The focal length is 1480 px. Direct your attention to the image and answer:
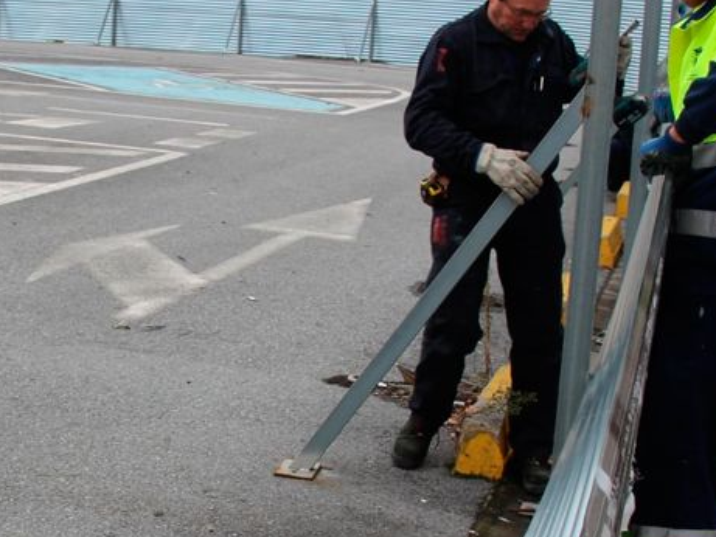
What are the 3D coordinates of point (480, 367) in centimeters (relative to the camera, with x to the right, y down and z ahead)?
(57, 47, 711)

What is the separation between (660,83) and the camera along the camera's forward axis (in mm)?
8188

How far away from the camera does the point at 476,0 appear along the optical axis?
1381 inches

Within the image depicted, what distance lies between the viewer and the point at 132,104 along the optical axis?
1863cm

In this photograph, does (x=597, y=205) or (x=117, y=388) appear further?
(x=117, y=388)

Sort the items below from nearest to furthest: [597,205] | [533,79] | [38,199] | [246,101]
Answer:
[597,205]
[533,79]
[38,199]
[246,101]

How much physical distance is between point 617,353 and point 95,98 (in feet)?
54.0

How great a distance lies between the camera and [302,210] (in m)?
11.2

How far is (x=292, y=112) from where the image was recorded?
19.2 meters

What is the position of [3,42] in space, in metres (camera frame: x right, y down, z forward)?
(-8.23, -5.28, 33.91)

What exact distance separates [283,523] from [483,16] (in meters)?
1.86

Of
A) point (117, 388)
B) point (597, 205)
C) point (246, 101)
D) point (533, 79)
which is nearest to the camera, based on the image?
point (597, 205)

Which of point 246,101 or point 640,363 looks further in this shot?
point 246,101

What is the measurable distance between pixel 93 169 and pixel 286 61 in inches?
810

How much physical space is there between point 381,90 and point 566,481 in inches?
852

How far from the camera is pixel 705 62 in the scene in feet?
11.1

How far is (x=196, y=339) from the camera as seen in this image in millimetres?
7130

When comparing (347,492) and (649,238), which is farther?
(347,492)

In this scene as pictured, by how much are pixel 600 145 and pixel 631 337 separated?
33.0 inches

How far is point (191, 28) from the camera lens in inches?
1388

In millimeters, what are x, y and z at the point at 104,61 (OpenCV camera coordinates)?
(-4806, -3952, 27889)

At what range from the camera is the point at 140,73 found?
24.7 metres

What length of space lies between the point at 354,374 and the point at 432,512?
5.61 feet
